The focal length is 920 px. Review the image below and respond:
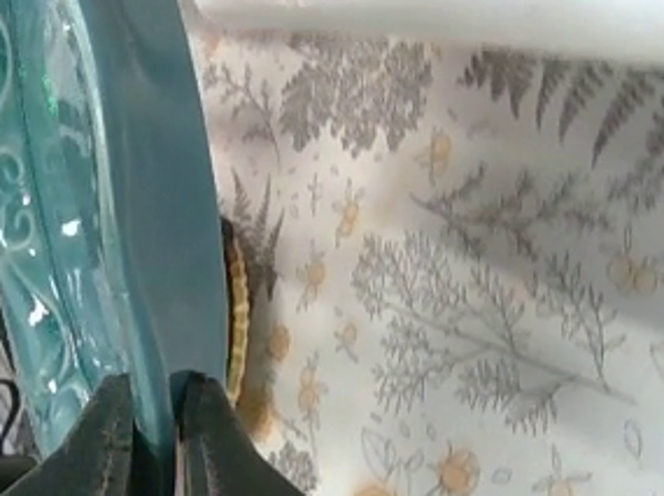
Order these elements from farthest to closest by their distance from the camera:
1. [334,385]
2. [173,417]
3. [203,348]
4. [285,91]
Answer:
[285,91] > [334,385] > [203,348] > [173,417]

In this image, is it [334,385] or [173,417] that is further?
[334,385]

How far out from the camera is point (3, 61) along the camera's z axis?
7.47 inches

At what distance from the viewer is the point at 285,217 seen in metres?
0.48

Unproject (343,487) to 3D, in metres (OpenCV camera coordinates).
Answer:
(0.004, 0.106, 0.408)

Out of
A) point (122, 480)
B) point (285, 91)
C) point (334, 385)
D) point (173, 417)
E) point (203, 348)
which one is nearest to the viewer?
point (122, 480)

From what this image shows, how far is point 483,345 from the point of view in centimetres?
35.8

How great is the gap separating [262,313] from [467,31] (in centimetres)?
29.8

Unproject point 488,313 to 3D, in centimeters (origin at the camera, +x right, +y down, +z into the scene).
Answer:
(5.7, 2.5, 36.1)

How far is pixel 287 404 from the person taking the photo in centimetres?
45.4

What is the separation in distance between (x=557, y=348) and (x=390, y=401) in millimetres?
88

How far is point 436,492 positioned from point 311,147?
19.2 cm

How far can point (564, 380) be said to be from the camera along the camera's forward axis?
0.33 m

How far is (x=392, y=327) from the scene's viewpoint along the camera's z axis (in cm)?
40.1

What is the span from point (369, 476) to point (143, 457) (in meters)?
0.29

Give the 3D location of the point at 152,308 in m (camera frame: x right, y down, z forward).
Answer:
(-0.026, 0.009, 0.131)

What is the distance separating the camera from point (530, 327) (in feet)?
1.12

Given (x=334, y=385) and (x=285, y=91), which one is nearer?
(x=334, y=385)

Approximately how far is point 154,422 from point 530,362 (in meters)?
0.24

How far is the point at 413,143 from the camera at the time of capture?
412 millimetres

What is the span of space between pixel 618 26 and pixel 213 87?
42.9 centimetres

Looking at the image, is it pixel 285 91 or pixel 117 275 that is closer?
pixel 117 275

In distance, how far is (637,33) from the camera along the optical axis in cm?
17.0
